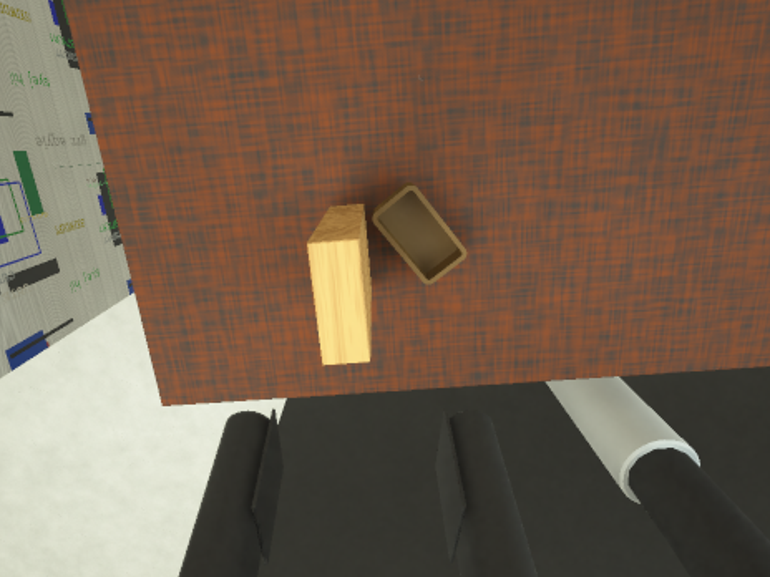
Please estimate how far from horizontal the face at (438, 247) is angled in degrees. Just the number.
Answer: 1
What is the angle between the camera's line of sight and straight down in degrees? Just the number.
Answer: 18
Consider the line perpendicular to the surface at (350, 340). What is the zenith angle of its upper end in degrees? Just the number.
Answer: 0
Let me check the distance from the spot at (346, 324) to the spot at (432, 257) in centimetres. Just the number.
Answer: 17.7
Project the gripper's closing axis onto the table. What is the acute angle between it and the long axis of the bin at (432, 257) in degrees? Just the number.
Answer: 50
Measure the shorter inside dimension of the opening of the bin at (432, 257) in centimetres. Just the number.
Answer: 4.2
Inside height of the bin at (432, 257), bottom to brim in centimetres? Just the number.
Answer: 2.5
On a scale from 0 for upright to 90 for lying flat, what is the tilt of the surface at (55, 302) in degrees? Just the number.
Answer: 0
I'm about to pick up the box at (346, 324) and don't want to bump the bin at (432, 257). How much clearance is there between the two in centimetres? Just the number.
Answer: 0.7
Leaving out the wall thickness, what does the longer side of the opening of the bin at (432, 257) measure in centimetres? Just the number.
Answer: 7.8
